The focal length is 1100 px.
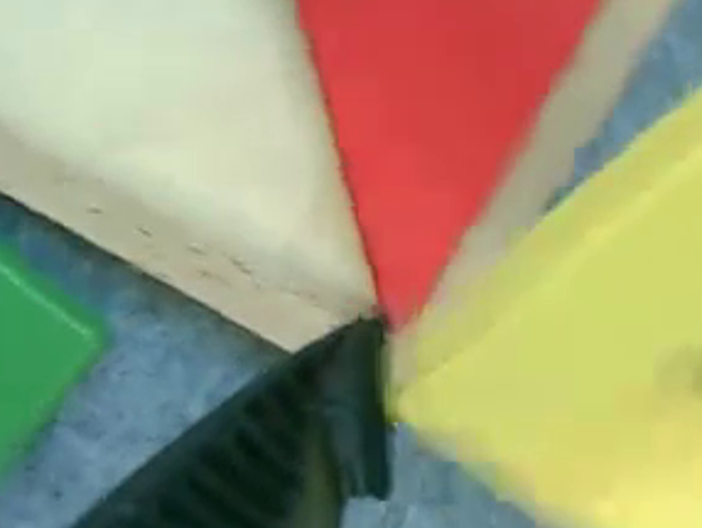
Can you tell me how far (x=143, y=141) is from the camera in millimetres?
185

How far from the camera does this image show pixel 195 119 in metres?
0.184

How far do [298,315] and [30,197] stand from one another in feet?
0.150

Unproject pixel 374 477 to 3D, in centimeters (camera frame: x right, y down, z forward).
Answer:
(0.3, 2.1, 11.4)

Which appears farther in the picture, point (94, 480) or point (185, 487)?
point (94, 480)

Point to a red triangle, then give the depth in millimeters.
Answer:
[445, 62], 174 millimeters

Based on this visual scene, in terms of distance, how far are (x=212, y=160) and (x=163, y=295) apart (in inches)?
0.98

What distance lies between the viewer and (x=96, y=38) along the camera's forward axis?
18.2 centimetres

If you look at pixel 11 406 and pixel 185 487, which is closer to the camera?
pixel 185 487

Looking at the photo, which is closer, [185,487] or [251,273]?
[185,487]

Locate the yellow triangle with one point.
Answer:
(678, 332)

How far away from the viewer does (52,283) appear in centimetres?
19.1

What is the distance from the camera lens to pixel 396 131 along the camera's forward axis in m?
0.176

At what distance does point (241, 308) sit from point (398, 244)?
0.090 ft

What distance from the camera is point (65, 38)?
182 mm

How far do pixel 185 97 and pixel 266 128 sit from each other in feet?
0.046

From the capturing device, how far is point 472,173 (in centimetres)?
17.7

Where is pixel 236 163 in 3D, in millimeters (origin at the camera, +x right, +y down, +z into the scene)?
(-19, -17, 185)

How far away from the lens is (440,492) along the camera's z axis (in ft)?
0.646
